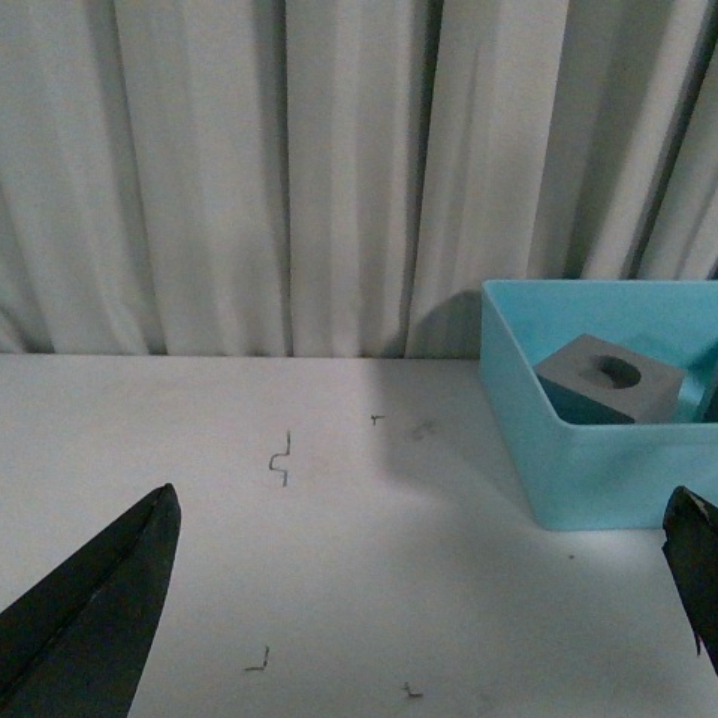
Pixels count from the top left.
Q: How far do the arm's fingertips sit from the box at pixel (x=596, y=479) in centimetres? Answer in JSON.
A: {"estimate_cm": 34.5}
